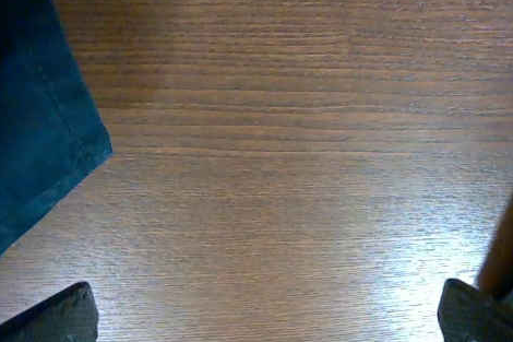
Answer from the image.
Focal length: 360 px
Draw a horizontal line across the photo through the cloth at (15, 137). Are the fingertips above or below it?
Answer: In the photo, the fingertips are below the cloth at (15, 137).
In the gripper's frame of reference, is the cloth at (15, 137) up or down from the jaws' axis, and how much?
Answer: Shift 3.1 cm up to line up.
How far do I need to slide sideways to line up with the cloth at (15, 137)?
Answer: Looks like 8.5 cm to the left.
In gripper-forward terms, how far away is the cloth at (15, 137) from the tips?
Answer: 4.1 cm ahead.
